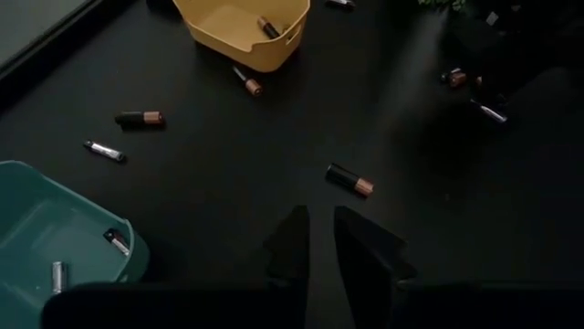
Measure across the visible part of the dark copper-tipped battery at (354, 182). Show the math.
Real span ~ 5.0 cm
Edges: (327, 169), (371, 191)
Span in the image = sqrt((371 - 327)**2 + (191 - 169)**2) = 49 px
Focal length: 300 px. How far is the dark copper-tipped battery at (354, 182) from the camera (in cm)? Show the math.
Distance from the camera = focal length * real span / span in the image = 300 * 5.0 / 49 = 30.6 cm
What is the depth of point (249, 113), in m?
0.35
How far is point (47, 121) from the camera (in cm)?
33.7
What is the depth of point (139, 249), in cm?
23.7
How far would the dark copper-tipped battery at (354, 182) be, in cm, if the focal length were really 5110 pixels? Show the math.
Distance from the camera = focal length * real span / span in the image = 5110 * 5.0 / 49 = 521.4 cm
